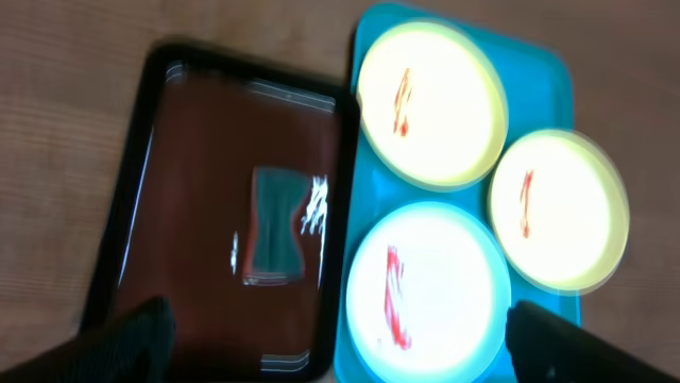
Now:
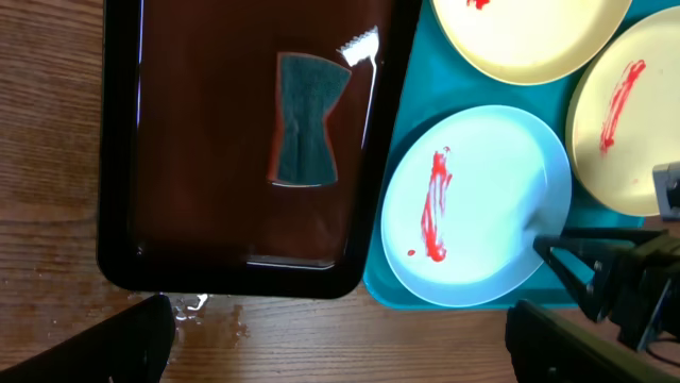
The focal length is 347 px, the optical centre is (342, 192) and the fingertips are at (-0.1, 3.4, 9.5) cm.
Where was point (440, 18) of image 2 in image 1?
[373, 144]
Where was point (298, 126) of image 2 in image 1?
[270, 223]
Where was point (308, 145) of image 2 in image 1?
[278, 239]
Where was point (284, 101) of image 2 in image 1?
[258, 204]
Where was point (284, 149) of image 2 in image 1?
[257, 243]
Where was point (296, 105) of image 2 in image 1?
[268, 207]
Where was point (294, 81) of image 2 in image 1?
[267, 188]
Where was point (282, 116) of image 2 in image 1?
[256, 217]
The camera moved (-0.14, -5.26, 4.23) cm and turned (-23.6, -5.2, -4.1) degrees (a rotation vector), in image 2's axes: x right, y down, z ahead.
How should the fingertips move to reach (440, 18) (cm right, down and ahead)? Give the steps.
Match in image 1: (373, 144)
Lens distortion: small
Without the rotation = (373, 144) rotated by (23.6, 5.2, 4.1) degrees = (423, -18)
Parallax in y = -18 − 18 = -36 px
Pixels from centre = -18 − 192 = -210 px
Depth = (focal length × move down − pixels from centre × move ahead) ÷ parallax = (347 × (-5.26) − (-210) × 4.23) ÷ (-36) = (-1825.22 − (-888.3)) ÷ (-36) = -936.92 ÷ (-36) = 26.0 cm
Right of the camera ≈ 7.3 cm
Down from the camera ≈ -13.2 cm
From the fingertips = (right, down, depth) − fingertips = (7.3, -13.2, 26.0) − (-0.1, 3.4, 9.5) = (7.4, -16.6, 16.5) cm
Between the fingers? no
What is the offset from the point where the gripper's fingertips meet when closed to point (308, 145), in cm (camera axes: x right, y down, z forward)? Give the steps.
Match in image 1: (278, 239)
Lens distortion: small
Without the rotation = (278, 239) rotated by (23.6, 5.2, 4.1) degrees = (311, 90)
Parallax in y = 90 − 145 = -55 px
Pixels from centre = 90 − 192 = -102 px
Depth = (focal length × move down − pixels from centre × move ahead) ÷ parallax = (347 × (-5.26) − (-102) × 4.23) ÷ (-55) = (-1825.22 − (-431.46)) ÷ (-55) = -1393.76 ÷ (-55) = 25.3 cm
Right of the camera = (x − centre x) × depth ÷ focal length = (308 − 342) × 25.3 ÷ 347 = -2.5 cm
Down from the camera = (y − centre y) × depth ÷ focal length = (145 − 192) × 25.3 ÷ 347 = -3.4 cm
From the fingertips = (right, down, depth) − fingertips = (-2.5, -3.4, 25.3) − (-0.1, 3.4, 9.5) = (-2.4, -6.8, 15.8) cm
Between the fingers? no
